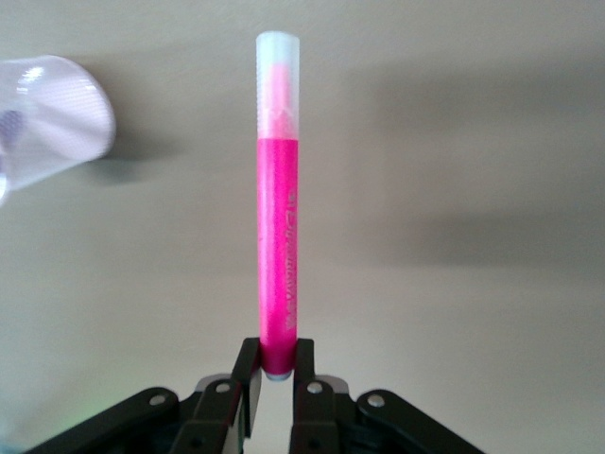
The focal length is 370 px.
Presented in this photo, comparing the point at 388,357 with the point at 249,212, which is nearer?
the point at 249,212

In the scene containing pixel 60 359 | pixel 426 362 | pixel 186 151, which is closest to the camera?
pixel 186 151

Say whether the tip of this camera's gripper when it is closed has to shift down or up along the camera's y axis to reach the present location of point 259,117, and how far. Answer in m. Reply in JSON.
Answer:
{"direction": "up", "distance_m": 0.098}

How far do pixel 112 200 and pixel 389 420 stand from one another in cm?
30.6

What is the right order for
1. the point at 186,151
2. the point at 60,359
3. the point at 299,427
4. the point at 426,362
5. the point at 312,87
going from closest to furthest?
the point at 299,427
the point at 312,87
the point at 186,151
the point at 426,362
the point at 60,359

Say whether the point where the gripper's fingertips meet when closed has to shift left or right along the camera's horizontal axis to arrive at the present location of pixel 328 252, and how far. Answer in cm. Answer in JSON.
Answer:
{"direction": "right", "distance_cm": 3.0}

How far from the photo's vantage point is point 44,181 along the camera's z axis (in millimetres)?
334

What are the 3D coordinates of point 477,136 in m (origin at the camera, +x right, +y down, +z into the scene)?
(0.109, -0.058, 0.228)

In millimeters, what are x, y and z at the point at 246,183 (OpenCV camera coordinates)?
(-46, -34, 284)

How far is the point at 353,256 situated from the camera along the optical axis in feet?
0.958

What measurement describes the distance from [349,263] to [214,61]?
178 mm

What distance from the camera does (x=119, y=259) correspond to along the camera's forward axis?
0.358 meters

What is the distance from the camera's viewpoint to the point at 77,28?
25.8cm

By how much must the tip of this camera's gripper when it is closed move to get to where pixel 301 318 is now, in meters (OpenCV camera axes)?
(0.007, 0.023, 0.172)

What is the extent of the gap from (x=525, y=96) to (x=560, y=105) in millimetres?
20

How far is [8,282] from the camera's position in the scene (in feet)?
1.385

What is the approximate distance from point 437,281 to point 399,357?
0.298 ft

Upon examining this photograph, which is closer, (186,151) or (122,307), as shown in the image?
(186,151)

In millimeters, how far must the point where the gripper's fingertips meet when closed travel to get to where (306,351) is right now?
25

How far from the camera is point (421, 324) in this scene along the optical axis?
1.009 feet

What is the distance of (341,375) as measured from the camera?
359 mm

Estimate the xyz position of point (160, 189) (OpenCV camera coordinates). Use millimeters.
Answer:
(-122, -33, 306)

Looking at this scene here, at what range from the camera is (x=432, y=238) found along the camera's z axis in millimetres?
268

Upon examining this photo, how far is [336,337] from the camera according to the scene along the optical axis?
337 millimetres

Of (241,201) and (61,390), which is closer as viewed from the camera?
(241,201)

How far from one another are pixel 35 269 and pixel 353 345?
0.351m

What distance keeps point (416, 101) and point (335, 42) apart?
0.062 m
